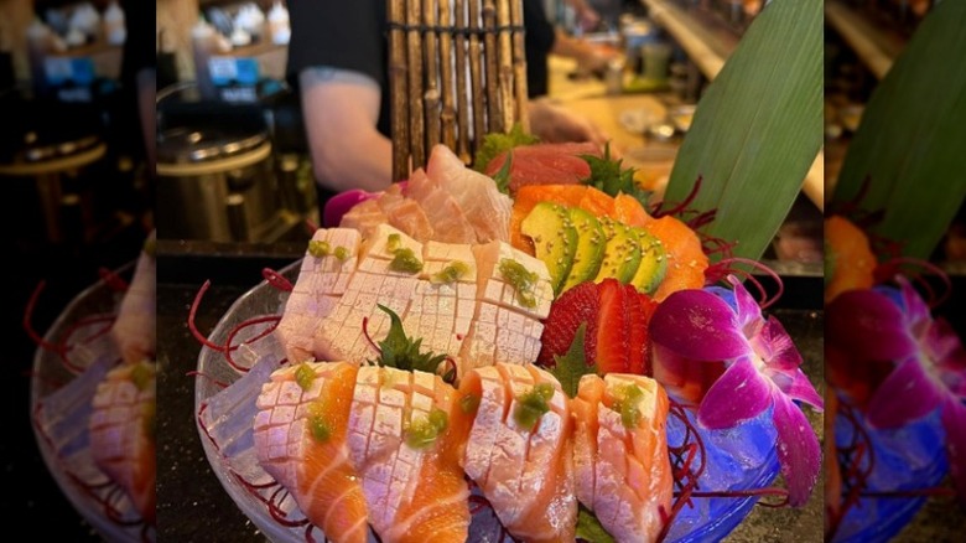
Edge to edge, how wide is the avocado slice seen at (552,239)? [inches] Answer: 0.7 inches
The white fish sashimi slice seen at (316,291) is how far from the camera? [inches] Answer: 19.4 inches
